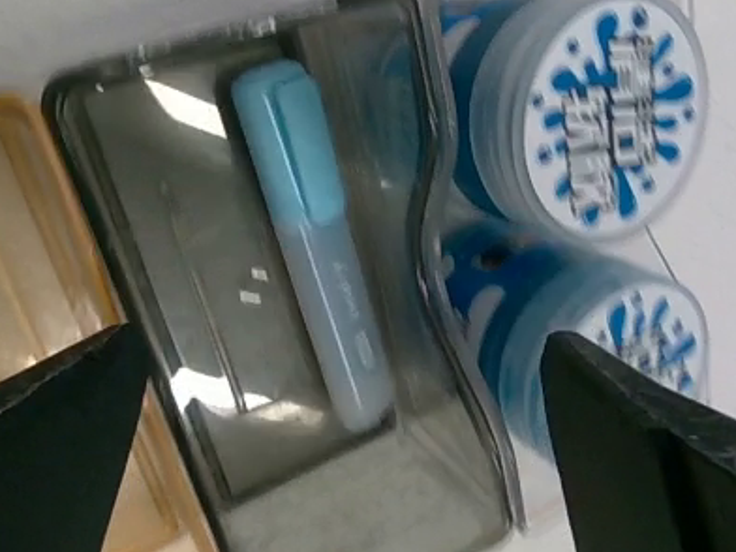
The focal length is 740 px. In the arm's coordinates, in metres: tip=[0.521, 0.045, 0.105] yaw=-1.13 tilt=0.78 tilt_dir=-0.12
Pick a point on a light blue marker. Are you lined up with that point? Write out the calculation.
Light blue marker: at (278, 106)
Spot straight below the gripper: (220, 256)
Gap right in the picture: about 0.014 m
Gap up in the picture: about 0.045 m
Picture right, in the arm's axes = (cos(yaw), sin(yaw)) = (cos(-1.13), sin(-1.13)) = (0.427, -0.904)
Picture up, in the arm's axes = (-sin(yaw), cos(yaw)) = (0.904, 0.427)
Move = gap right * picture right + gap up * picture up = 0.014 * (0.427, -0.904) + 0.045 * (0.904, 0.427) = (0.047, 0.007) m
New position = tip + move = (0.521, 0.045) + (0.047, 0.007) = (0.568, 0.052) m
Length of the move = sqrt(0.047^2 + 0.007^2) = 0.048 m
Lined up (within 0.02 m)? 0.048 >= 0.02, so no
